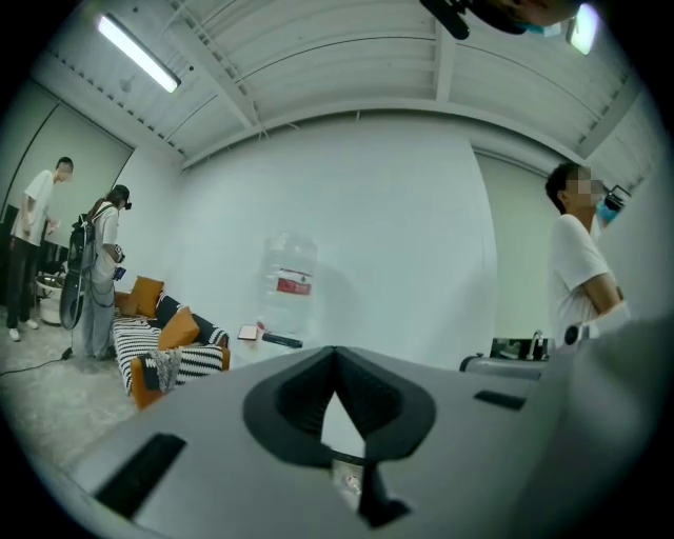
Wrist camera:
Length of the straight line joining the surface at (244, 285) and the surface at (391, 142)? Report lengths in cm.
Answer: The Euclidean distance from the surface at (244, 285) to the surface at (391, 142) measures 154.8 cm.
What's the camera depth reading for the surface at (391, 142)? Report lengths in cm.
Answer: Measured from the camera, the surface at (391, 142) is 99.1 cm away.
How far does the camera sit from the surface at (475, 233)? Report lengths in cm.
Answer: Measured from the camera, the surface at (475, 233) is 73.3 cm away.
